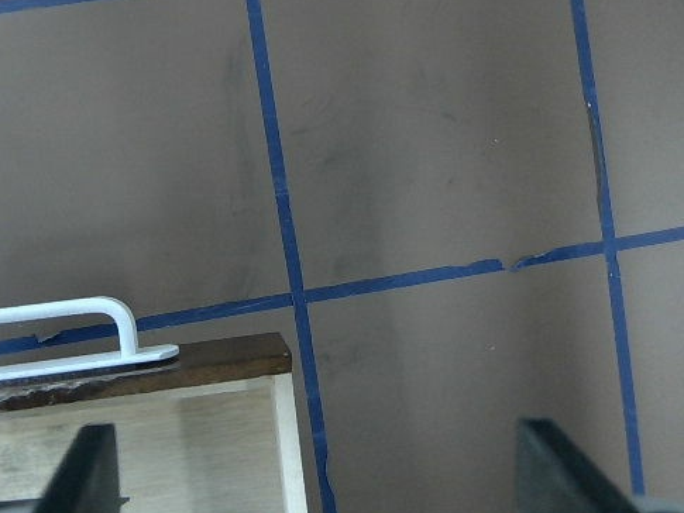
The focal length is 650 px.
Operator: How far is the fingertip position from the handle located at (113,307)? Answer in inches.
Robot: 7.5 inches.
